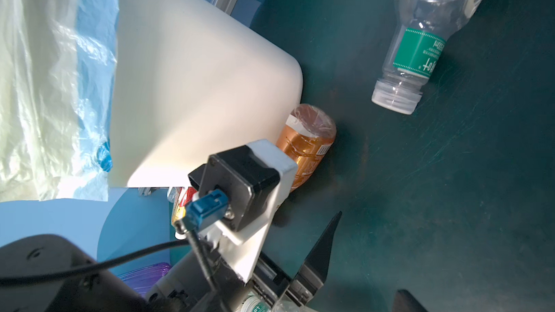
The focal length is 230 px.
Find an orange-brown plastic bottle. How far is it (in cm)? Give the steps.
Pixel: (307, 139)
Opposite edges: (280, 133), (321, 160)
Size in pixels = sqrt((321 - 280)^2 + (160 - 133)^2) = 49 px
Physical size: about 5.4 cm
Distance = focal length * physical size / size in pixels = 230 * 5.4 / 49 = 25.3 cm
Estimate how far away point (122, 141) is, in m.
0.202
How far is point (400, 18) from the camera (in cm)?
18.7
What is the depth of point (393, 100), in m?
0.198
